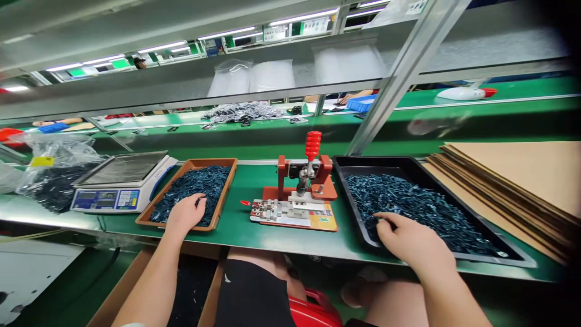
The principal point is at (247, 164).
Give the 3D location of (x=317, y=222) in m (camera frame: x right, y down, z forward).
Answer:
(0.194, 0.216, 0.396)

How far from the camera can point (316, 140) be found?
22.1cm

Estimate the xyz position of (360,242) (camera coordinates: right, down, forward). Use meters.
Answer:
(0.274, 0.252, 0.344)

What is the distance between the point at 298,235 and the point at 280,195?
0.147m

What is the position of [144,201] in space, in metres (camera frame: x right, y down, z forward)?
(-0.380, 0.186, 0.522)

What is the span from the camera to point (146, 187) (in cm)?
54.1

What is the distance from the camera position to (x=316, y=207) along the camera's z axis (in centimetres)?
34.5

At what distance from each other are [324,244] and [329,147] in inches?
61.83

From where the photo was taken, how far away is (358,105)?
0.973 m

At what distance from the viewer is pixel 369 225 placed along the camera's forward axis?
36.8 cm

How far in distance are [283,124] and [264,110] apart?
10.96 inches

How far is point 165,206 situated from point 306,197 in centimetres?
45.3

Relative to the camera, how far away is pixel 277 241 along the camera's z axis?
38.8 cm

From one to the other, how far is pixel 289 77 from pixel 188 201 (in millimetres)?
559

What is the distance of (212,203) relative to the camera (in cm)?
47.2

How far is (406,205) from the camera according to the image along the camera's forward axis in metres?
0.376

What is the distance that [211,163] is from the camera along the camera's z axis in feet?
2.211
